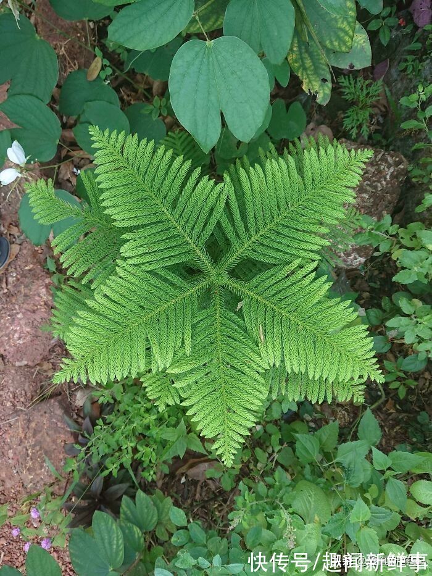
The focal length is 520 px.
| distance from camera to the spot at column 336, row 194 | 63.8 centimetres. |
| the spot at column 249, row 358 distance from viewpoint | 62.0 centimetres. |
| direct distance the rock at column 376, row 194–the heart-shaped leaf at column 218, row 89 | 46.6 centimetres. |
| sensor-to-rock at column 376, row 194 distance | 95.9 centimetres. |
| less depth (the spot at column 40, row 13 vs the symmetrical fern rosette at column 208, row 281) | The symmetrical fern rosette at column 208, row 281. |
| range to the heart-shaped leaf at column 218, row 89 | 59.9 centimetres. |
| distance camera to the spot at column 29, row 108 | 84.0 centimetres. |
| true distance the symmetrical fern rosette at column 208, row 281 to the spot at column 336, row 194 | 19.2 centimetres. |
